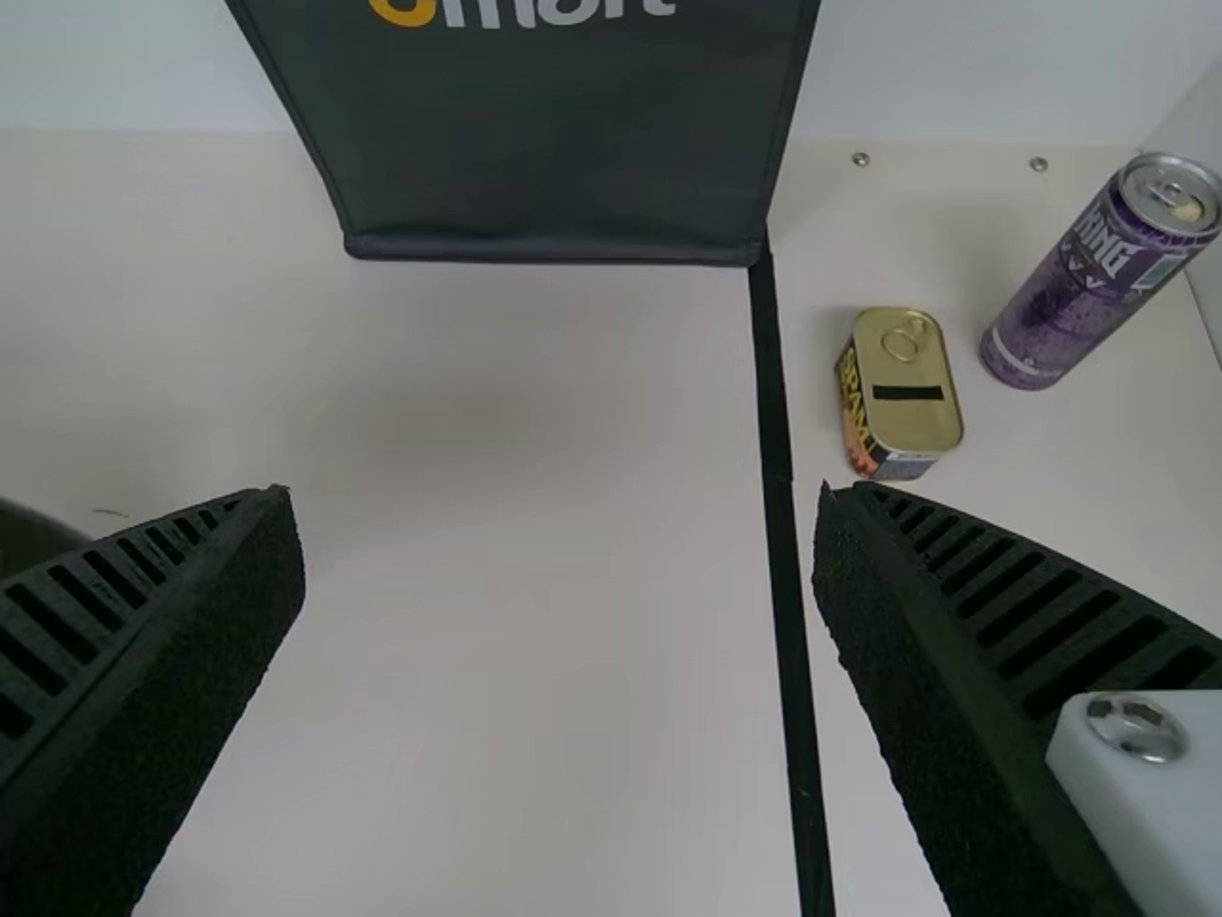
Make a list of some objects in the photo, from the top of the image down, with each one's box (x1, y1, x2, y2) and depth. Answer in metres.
- black fabric bag: [227, 0, 819, 266]; 0.438 m
- purple beverage can: [980, 153, 1222, 390]; 0.369 m
- gold tin can: [836, 308, 964, 481]; 0.439 m

